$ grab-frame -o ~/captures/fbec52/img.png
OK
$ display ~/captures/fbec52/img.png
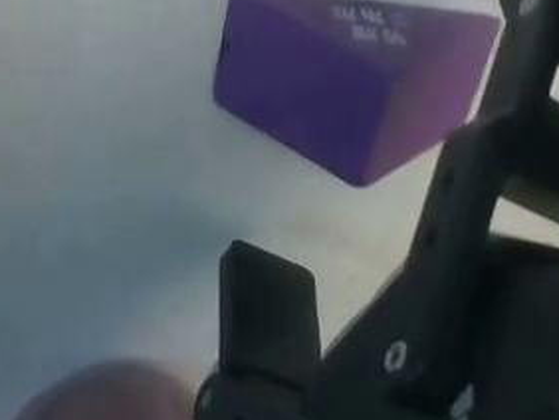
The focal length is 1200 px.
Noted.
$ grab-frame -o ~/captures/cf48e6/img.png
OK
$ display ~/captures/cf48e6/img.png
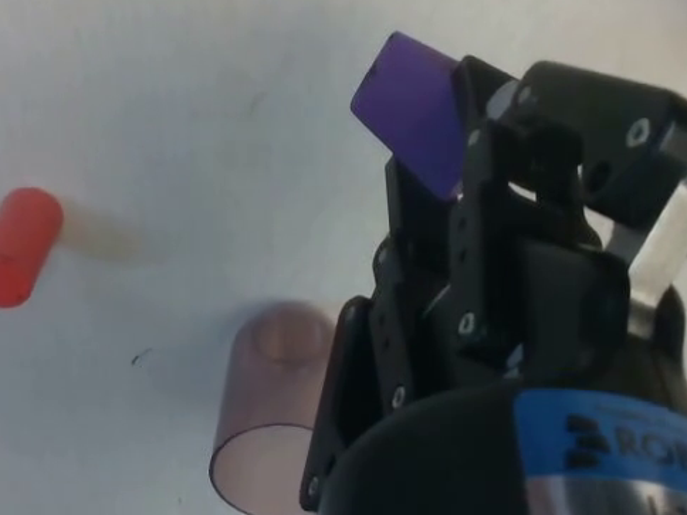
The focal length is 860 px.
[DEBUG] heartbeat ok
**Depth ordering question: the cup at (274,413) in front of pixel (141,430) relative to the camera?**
yes

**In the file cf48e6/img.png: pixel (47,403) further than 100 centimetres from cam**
no

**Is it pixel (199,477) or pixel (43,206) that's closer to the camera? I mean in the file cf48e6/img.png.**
pixel (43,206)

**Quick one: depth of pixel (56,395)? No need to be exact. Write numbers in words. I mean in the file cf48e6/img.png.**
fifty centimetres

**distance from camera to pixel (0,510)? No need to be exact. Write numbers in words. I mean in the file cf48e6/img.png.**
fifty-six centimetres

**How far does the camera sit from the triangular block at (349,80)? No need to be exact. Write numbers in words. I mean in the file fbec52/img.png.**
twenty-four centimetres

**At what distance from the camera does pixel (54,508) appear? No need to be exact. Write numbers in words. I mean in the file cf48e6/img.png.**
fifty-six centimetres

